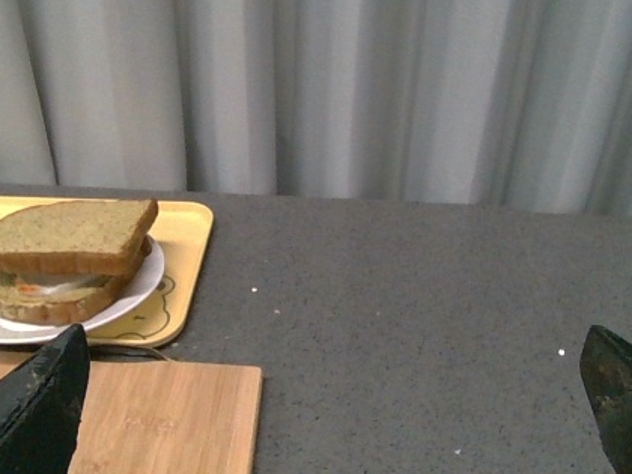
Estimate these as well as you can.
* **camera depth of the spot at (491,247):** 64.6 centimeters
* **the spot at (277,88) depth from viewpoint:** 68.9 centimeters
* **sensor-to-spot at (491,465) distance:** 42.1 centimeters
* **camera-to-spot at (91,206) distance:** 53.4 centimeters
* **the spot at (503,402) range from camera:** 46.8 centimeters
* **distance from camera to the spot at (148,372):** 45.6 centimeters
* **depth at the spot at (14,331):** 47.6 centimeters
